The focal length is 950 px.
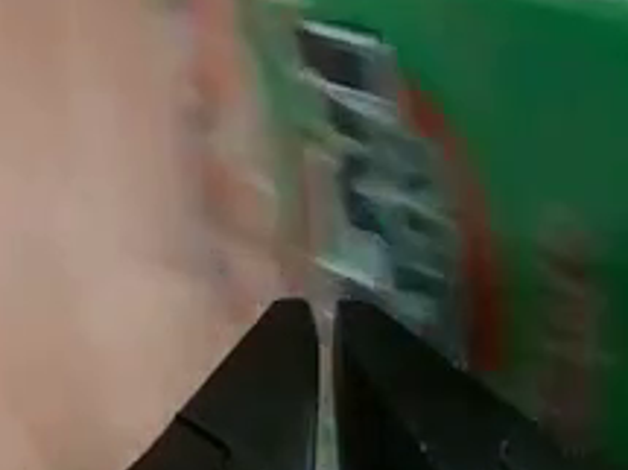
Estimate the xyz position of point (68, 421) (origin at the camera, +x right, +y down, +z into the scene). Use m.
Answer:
(-0.050, 0.038, 0.191)

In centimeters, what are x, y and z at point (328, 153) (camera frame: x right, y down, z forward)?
(0.2, -1.1, 12.8)

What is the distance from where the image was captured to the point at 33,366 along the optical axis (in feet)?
0.601

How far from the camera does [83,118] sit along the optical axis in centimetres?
16.9

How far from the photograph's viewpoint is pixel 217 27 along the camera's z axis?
0.155m

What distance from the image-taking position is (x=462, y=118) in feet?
0.322

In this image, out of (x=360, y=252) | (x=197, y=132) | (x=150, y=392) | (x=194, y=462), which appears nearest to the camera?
(x=194, y=462)

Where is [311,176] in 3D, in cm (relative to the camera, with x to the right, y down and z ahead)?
(-0.1, -0.8, 13.4)

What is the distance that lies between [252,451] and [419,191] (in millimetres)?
46

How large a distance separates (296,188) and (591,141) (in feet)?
0.207

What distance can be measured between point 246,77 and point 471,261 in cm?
6.0

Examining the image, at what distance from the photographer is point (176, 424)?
0.246 ft

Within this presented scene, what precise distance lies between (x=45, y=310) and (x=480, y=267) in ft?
0.344

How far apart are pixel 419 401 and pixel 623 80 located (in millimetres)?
31

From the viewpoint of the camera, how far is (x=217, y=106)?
6.39 inches

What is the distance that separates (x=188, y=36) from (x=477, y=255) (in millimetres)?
86

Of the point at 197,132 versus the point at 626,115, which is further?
the point at 197,132

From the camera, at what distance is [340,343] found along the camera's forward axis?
0.096 meters

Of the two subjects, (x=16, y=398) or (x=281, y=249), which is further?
(x=16, y=398)

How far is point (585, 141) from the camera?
83 millimetres

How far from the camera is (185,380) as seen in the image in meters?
0.200

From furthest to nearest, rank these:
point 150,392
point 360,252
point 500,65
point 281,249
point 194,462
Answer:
point 150,392 → point 281,249 → point 360,252 → point 500,65 → point 194,462

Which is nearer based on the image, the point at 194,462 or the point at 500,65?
the point at 194,462
